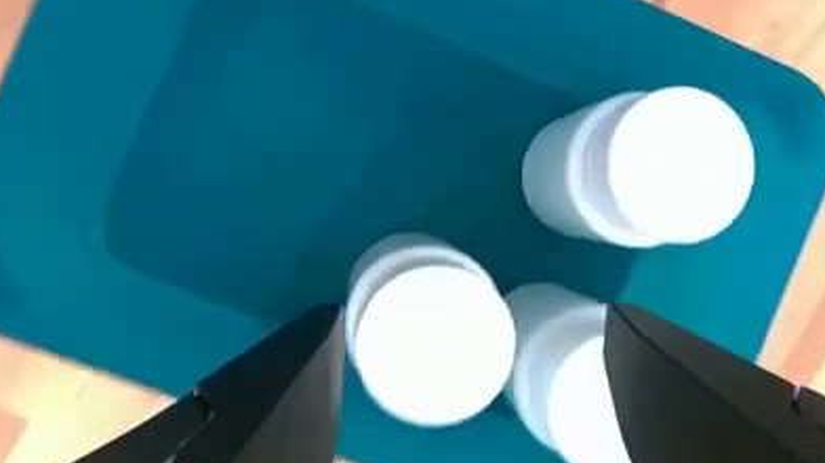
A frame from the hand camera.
<question>How wide does the round cap at 432,346 measure?</question>
<answer>3.5 centimetres.</answer>
<question>At what distance from the camera does the round cap at 432,346 appear?</question>
<answer>15.1 centimetres.</answer>
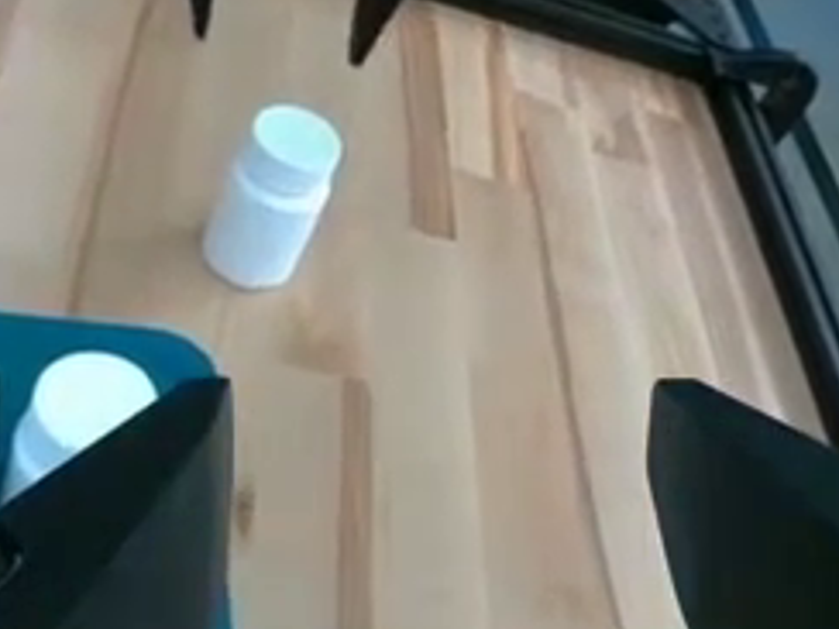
<question>At what distance from the camera does the round cap at 293,149 appear?</question>
<answer>42.8 centimetres.</answer>
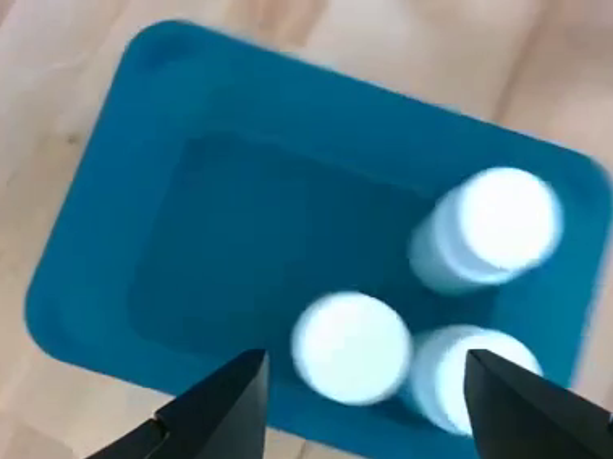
<question>At what distance from the camera does the round cap at 351,336 appear?</question>
<answer>17.2 centimetres.</answer>
